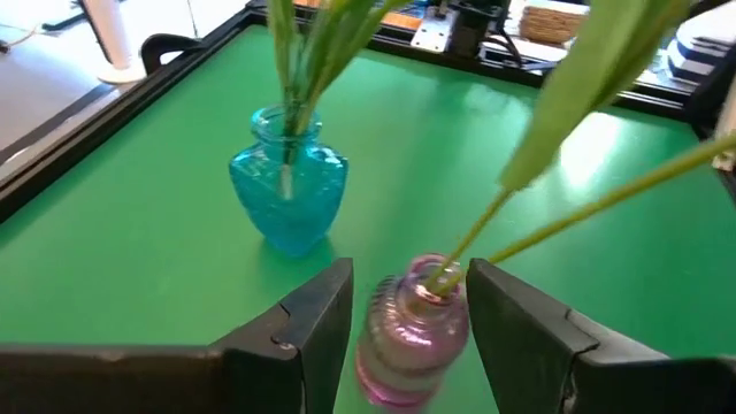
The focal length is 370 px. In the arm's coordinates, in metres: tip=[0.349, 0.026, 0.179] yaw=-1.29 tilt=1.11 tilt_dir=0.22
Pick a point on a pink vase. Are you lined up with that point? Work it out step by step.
Pink vase: at (411, 334)
Going straight down, the gripper lands: below the picture
Error right in the picture ≈ 0.017 m
Error up in the picture ≈ 0.018 m
Picture right, in the arm's axes = (cos(yaw), sin(yaw)) = (cos(-1.29), sin(-1.29)) = (0.277, -0.961)
Picture up, in the arm's axes = (-sin(yaw), cos(yaw)) = (0.961, 0.277)
Move = error right · picture right + error up · picture up = 0.017 · (0.277, -0.961) + 0.018 · (0.961, 0.277) = (0.022, -0.011) m
Target = tip + move = (0.349, 0.026) + (0.022, -0.011) = (0.371, 0.015) m
Distance to move = √(0.022² + (-0.011)²) = 0.025 m
Lined up (within 0.02 m)? 0.025 ≥ 0.02, so no
